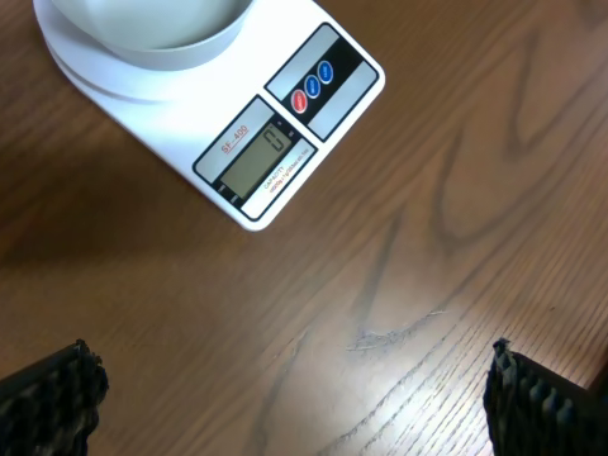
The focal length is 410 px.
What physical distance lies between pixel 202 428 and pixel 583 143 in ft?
1.183

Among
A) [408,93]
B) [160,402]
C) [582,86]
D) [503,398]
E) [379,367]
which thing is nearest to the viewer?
[503,398]

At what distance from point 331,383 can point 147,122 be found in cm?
21.1

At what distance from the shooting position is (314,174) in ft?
0.972

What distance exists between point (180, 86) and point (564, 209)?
0.300 m

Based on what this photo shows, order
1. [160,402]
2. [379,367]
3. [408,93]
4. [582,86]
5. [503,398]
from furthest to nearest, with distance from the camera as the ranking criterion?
[582,86]
[408,93]
[379,367]
[160,402]
[503,398]

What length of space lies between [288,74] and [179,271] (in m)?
0.153

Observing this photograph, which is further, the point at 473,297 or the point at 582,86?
the point at 582,86

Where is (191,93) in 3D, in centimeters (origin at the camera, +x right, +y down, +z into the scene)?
(-7.1, -8.6, 26.0)

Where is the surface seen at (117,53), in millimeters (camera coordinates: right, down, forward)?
(-103, -96, 224)

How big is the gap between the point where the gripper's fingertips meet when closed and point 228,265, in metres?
0.191

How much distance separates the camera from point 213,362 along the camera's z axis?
0.892 feet

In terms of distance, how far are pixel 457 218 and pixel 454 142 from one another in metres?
0.059

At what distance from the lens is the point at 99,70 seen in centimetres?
24.4

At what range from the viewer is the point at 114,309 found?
10.46 inches

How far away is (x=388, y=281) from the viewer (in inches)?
11.67

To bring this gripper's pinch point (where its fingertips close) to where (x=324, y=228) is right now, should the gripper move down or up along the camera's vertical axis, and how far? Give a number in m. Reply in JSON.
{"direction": "up", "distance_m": 0.033}

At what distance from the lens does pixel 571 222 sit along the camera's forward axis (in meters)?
0.324

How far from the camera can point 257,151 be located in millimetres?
273

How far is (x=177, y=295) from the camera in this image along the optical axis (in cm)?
27.3

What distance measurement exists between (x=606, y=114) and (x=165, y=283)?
37.2 centimetres

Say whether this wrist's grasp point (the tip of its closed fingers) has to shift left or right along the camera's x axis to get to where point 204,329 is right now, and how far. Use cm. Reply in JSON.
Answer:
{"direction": "left", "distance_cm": 6.4}

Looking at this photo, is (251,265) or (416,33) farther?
(416,33)

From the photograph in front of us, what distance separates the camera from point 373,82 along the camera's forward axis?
294 mm

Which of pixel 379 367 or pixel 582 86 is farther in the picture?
pixel 582 86

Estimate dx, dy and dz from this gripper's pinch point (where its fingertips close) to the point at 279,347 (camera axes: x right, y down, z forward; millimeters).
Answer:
(-15, 48, 184)

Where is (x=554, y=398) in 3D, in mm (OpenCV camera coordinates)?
(46, 32, 76)
